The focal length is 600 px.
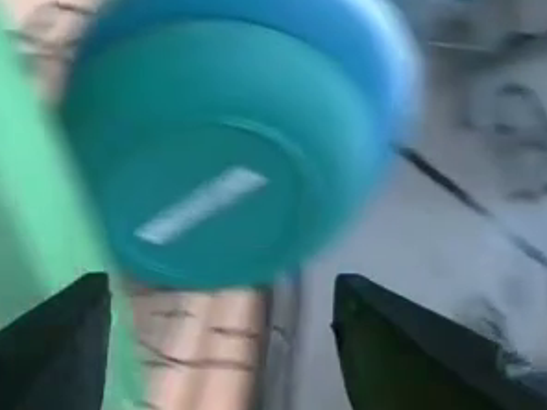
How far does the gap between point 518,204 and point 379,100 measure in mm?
3003

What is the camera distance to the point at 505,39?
3288 mm

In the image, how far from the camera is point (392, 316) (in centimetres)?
8.9

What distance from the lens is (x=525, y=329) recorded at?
3017 mm

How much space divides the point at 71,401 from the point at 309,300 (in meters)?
0.70

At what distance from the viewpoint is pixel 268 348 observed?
64.6 centimetres

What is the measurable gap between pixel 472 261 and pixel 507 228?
0.41m

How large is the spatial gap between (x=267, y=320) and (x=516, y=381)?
1.934 ft

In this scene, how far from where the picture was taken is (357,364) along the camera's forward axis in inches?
3.90

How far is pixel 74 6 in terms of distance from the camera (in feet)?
1.79

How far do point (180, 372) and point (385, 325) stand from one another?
49.9cm

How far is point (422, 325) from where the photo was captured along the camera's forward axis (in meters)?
0.09

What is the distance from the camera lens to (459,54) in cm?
313.0

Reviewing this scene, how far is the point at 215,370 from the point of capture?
590mm

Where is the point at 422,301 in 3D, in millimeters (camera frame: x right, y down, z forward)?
(556, 373, 2475)

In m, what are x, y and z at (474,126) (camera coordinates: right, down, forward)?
(0.936, -0.380, 3.094)

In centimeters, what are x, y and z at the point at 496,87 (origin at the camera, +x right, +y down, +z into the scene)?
(109.6, -59.5, 326.6)

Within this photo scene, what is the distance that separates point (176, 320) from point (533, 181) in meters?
3.13
